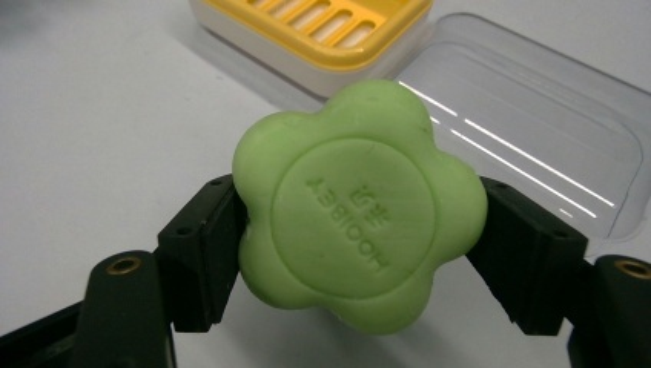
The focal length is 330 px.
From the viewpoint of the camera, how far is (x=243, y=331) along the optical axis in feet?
0.43

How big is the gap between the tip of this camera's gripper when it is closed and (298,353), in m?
0.06

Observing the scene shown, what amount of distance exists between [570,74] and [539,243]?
7.13 inches

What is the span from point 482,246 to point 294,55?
0.12m

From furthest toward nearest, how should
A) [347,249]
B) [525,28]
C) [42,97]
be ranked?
[525,28], [42,97], [347,249]

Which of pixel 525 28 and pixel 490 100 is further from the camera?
pixel 525 28

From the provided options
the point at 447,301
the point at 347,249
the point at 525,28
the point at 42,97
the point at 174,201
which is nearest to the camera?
the point at 347,249

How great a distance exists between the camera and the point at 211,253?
6.9cm

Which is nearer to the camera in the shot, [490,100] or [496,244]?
[496,244]

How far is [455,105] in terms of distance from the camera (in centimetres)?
18.5

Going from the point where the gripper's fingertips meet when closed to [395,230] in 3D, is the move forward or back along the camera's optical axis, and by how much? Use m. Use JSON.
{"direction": "back", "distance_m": 0.039}

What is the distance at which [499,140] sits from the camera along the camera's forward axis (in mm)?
174

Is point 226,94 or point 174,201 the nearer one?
point 174,201

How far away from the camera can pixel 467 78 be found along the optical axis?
0.20 meters

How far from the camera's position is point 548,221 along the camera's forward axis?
0.07 meters

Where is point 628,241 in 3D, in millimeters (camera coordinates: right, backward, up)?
(137, -149, -26)

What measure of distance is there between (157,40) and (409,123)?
7.84 inches

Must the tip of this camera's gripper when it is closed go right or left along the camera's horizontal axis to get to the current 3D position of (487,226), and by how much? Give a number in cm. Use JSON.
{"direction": "right", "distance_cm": 3.2}

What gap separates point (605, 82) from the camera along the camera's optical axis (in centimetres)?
19.4

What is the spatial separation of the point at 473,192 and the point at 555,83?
164mm

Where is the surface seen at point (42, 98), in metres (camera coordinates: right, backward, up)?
(-0.159, -0.186, 0.048)

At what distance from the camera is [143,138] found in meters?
0.17

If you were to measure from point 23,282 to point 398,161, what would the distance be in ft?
0.54

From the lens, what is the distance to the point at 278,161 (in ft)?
0.24

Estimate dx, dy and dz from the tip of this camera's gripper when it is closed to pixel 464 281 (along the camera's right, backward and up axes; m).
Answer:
(0.050, -0.028, -0.035)

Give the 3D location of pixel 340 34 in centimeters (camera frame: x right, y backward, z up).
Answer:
(0.9, -20.0, 9.0)

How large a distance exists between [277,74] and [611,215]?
18.5cm
